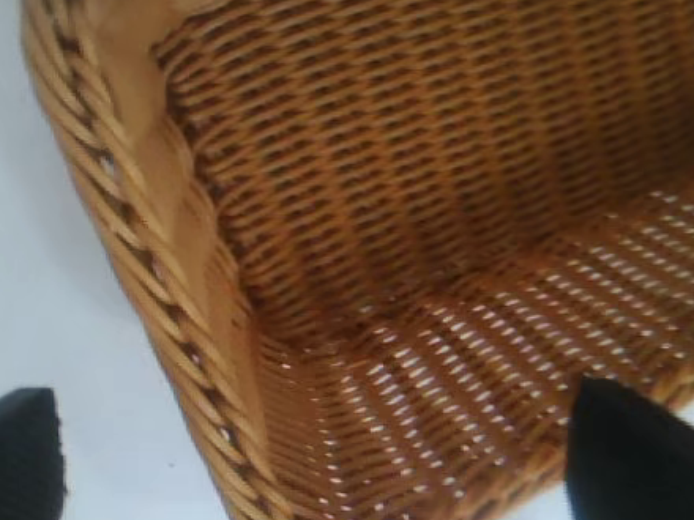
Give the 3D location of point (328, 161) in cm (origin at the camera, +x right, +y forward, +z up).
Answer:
(-0.6, 27.4, 3.3)

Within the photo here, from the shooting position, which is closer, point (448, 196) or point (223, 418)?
point (223, 418)

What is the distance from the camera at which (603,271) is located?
298 mm

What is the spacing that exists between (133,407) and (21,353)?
0.043m

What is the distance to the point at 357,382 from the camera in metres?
0.277

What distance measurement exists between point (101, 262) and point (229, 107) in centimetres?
6.3

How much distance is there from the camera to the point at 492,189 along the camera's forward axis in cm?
29.9

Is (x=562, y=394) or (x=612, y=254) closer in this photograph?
(x=562, y=394)

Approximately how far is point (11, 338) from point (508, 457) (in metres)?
0.154

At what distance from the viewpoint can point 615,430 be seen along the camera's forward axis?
108mm

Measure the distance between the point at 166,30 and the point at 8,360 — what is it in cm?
11.2

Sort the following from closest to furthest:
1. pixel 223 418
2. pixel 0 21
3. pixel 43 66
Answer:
pixel 43 66
pixel 223 418
pixel 0 21

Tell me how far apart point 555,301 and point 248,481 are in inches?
5.50

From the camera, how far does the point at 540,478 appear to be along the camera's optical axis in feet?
0.766

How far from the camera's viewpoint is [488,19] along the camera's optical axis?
28.3 cm

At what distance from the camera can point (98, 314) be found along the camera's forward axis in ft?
0.846

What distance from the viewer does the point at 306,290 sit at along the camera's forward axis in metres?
0.281

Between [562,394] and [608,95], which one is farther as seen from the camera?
[608,95]

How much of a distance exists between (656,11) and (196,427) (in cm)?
22.8

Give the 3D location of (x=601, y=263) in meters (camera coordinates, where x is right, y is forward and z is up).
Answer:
(0.093, 0.301, -0.001)

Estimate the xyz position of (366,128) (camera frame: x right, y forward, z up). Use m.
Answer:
(0.007, 0.277, 0.045)

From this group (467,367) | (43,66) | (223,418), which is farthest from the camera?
(467,367)

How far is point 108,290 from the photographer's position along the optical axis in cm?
25.7
